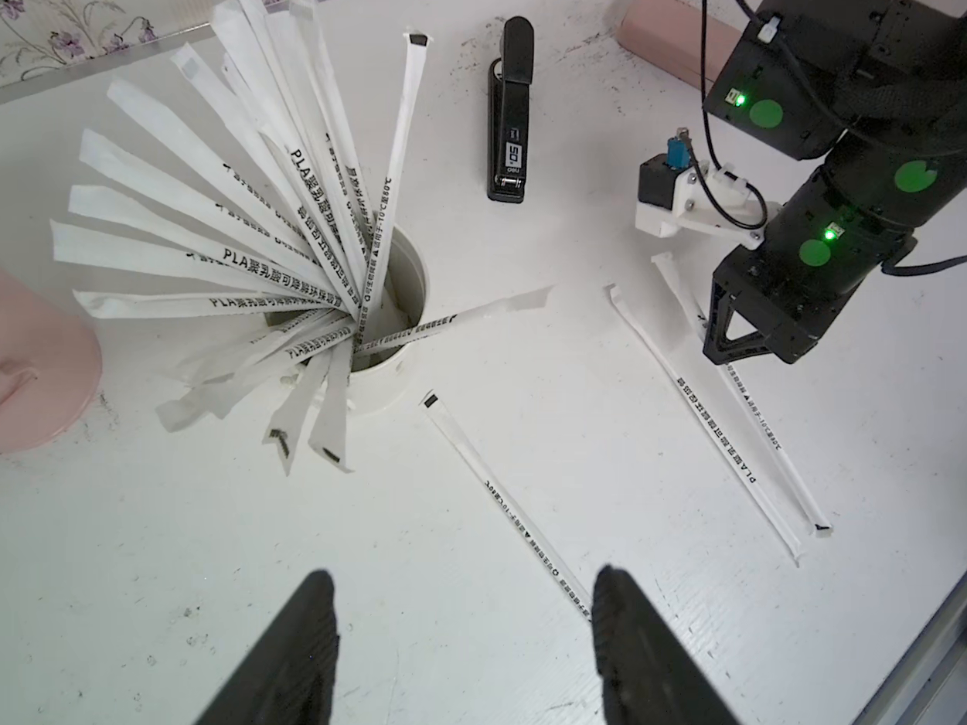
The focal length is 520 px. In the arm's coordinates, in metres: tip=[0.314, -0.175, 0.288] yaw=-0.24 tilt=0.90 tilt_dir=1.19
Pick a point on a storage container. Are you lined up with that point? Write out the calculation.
Storage container: at (417, 294)
Going straight down, the gripper lands at: (406, 564)
Gap right in the picture ~ -0.005 m (as if seen from straight overhead; perspective puts the point's pixel right of the landing spot)
Gap up in the picture ~ 0.140 m
Picture right, in the arm's axes = (cos(yaw), sin(yaw)) = (cos(-0.24), sin(-0.24)) = (0.971, -0.238)
Picture up, in the arm's axes = (-sin(yaw), cos(yaw)) = (0.238, 0.971)
Move = gap right * picture right + gap up * picture up = -0.005 * (0.971, -0.238) + 0.140 * (0.238, 0.971) = (0.028, 0.137) m
Target = tip + move = (0.314, -0.175) + (0.028, 0.137) = (0.342, -0.038) m
Length of the move = sqrt(0.028**2 + 0.137**2) = 0.140 m
Lined up (within 0.02 m)? 0.140 >= 0.02, so no
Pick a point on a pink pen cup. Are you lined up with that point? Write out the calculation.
Pink pen cup: at (11, 358)
Going straight down, the gripper lands at: (406, 564)
Gap right in the picture ~ -0.213 m
Gap up in the picture ~ 0.093 m
Picture right, in the arm's axes = (cos(yaw), sin(yaw)) = (cos(-0.24), sin(-0.24)) = (0.971, -0.238)
Picture up, in the arm's axes = (-sin(yaw), cos(yaw)) = (0.238, 0.971)
Move = gap right * picture right + gap up * picture up = -0.213 * (0.971, -0.238) + 0.093 * (0.238, 0.971) = (-0.185, 0.141) m
Target = tip + move = (0.314, -0.175) + (-0.185, 0.141) = (0.129, -0.034) m
Length of the move = sqrt((-0.185)**2 + 0.141**2) = 0.233 m
Lined up (within 0.02 m)? 0.233 >= 0.02, so no
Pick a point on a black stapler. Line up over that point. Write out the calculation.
Black stapler: at (512, 110)
Going straight down, the gripper lands at: (406, 564)
Gap right in the picture ~ 0.070 m
Gap up in the picture ~ 0.328 m
Picture right, in the arm's axes = (cos(yaw), sin(yaw)) = (cos(-0.24), sin(-0.24)) = (0.971, -0.238)
Picture up, in the arm's axes = (-sin(yaw), cos(yaw)) = (0.238, 0.971)
Move = gap right * picture right + gap up * picture up = 0.070 * (0.971, -0.238) + 0.328 * (0.238, 0.971) = (0.146, 0.302) m
Target = tip + move = (0.314, -0.175) + (0.146, 0.302) = (0.460, 0.127) m
Length of the move = sqrt(0.146**2 + 0.302**2) = 0.335 m
Lined up before the move (within 0.02 m)? 0.335 >= 0.02, so no
